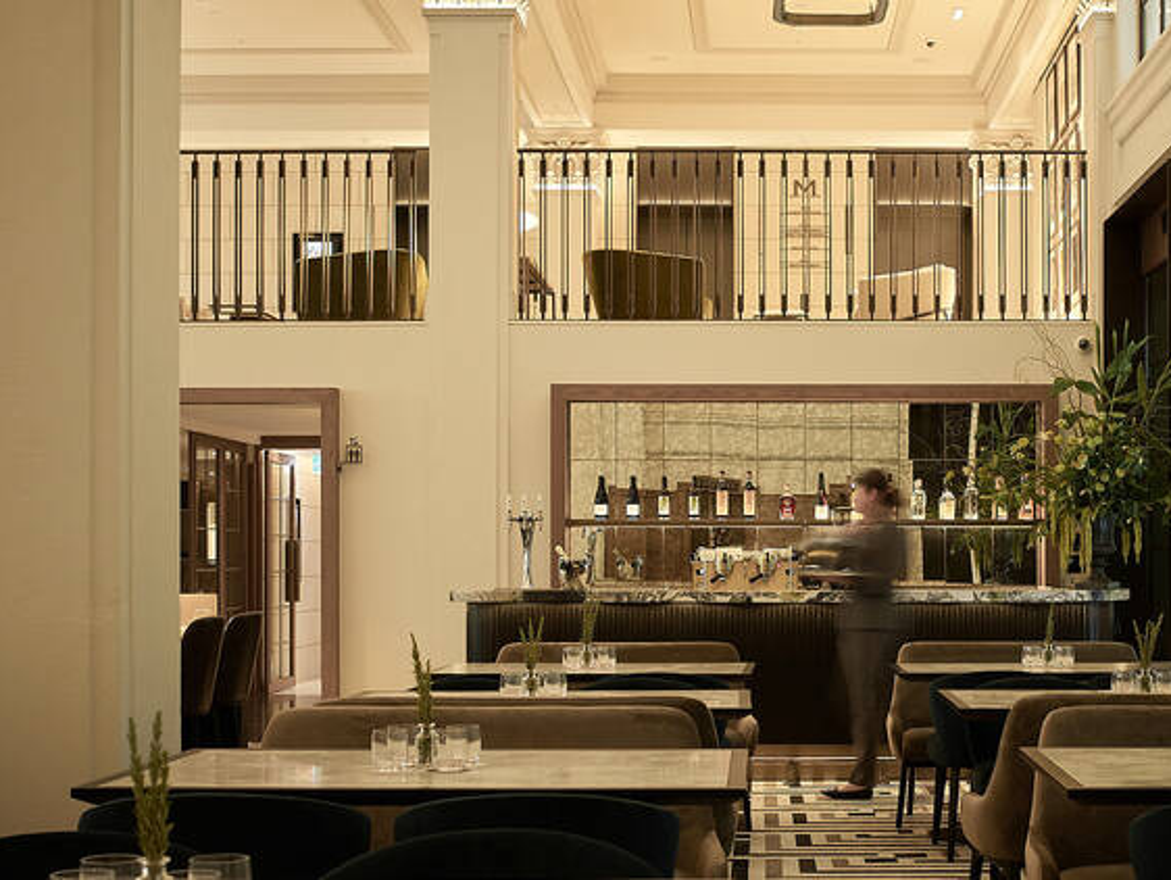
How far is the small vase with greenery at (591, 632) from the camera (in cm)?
634.0
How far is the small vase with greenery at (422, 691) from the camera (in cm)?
374.4
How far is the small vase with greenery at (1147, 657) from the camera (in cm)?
541.8
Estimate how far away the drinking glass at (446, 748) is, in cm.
367.8
